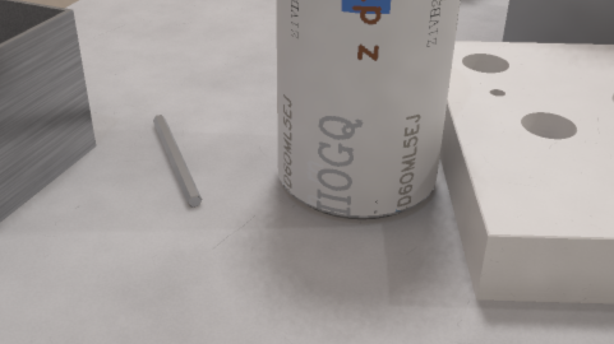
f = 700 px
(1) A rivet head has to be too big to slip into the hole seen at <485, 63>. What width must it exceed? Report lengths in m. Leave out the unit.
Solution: 0.02
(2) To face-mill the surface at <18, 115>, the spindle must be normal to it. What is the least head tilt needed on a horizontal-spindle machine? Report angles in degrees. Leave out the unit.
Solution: 0
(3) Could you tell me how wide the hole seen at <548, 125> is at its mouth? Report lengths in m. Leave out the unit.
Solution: 0.02
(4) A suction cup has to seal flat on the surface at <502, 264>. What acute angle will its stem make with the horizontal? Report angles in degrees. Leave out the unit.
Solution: 0
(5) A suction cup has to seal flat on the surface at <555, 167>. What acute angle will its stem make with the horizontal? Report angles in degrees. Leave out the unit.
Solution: 90
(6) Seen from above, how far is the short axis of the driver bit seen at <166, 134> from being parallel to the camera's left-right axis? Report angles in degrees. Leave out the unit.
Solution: 22
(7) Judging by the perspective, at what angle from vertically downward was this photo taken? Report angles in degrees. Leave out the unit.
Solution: 56
